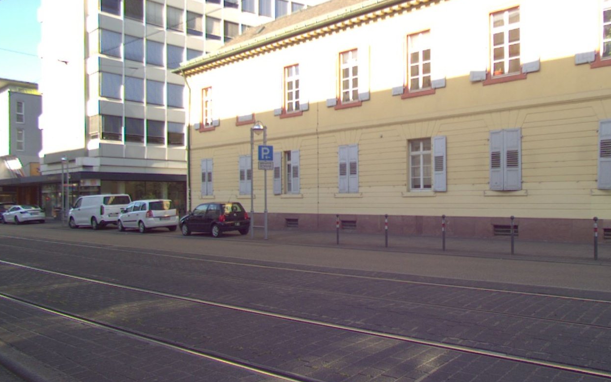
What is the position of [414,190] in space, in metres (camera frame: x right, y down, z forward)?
(4.28, -0.02, 18.76)

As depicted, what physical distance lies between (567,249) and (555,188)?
253 cm

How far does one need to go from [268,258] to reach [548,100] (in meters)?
9.99

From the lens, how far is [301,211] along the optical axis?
22.9 meters

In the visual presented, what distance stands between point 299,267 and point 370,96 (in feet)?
37.1

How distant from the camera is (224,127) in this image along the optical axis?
89.3 ft

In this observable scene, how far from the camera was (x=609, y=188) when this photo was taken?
1349 cm

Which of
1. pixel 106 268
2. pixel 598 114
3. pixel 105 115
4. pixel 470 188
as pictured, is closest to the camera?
pixel 106 268

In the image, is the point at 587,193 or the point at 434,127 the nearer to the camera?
the point at 587,193

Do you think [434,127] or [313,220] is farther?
[313,220]

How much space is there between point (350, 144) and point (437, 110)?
4349 millimetres

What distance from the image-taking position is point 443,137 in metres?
17.6

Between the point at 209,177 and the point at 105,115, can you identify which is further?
the point at 105,115

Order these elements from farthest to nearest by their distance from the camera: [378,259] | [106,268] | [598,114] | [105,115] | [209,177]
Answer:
[105,115] > [209,177] > [598,114] > [378,259] > [106,268]

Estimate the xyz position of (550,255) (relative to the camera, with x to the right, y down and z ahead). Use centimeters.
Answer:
(630, 162, 1198)

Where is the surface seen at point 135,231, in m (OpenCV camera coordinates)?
(-9.37, 2.20, 28.28)

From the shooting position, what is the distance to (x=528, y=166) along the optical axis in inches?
606

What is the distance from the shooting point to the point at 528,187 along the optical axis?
15428 mm

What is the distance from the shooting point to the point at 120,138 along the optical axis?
132 ft

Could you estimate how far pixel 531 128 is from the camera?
50.3 feet

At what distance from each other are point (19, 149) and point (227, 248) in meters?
46.3

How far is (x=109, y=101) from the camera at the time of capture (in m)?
39.7

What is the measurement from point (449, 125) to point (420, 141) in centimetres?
155
